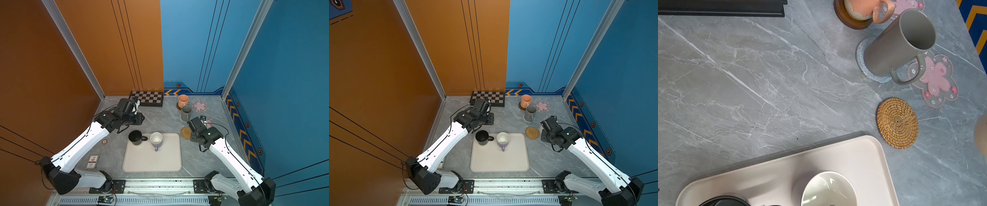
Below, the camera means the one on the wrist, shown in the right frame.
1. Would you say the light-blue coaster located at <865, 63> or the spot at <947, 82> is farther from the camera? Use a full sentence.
Of the pair the light-blue coaster located at <865, 63> and the spot at <947, 82>, the one farther out is the spot at <947, 82>.
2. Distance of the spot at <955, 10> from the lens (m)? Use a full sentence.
Looking through the camera, the spot at <955, 10> is about 0.634 meters away.
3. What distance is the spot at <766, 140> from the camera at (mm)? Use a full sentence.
The spot at <766, 140> lies at roughly 334 millimeters from the camera.
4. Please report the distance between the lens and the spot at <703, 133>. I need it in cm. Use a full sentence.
The distance from the camera to the spot at <703, 133> is 29.8 centimeters.
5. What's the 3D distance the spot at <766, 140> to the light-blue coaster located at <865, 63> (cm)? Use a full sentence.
The distance of the spot at <766, 140> from the light-blue coaster located at <865, 63> is about 27.5 centimeters.
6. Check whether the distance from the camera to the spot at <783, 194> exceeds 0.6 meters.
Nope
